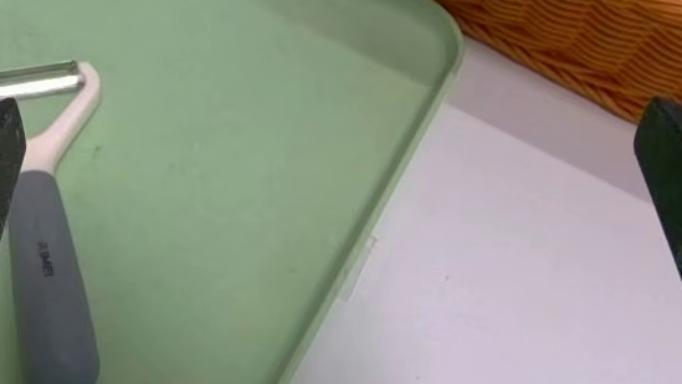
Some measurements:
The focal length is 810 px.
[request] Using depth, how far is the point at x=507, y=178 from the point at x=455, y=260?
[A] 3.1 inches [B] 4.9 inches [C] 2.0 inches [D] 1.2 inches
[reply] [C]
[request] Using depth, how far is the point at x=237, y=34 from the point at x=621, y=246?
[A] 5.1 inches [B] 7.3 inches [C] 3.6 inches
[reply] [B]
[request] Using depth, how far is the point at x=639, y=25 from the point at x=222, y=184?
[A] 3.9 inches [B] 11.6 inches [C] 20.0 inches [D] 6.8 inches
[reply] [D]
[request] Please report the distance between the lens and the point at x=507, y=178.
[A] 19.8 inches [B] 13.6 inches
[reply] [B]
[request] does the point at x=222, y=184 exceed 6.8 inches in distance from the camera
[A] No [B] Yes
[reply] [B]
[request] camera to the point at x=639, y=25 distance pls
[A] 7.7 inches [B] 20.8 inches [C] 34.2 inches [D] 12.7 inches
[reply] [D]
